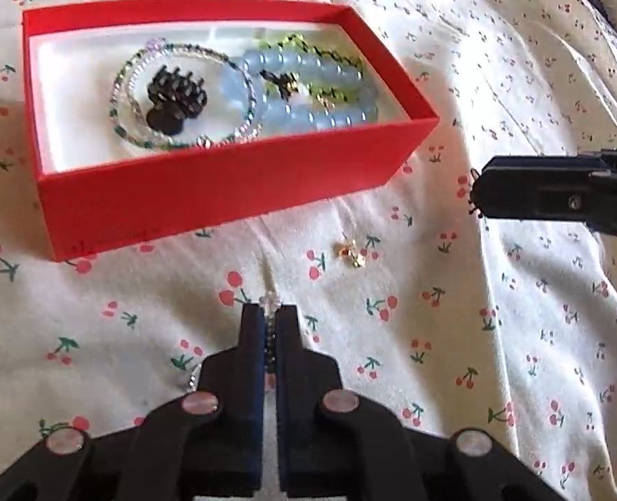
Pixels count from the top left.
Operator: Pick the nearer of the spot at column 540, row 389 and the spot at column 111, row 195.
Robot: the spot at column 111, row 195
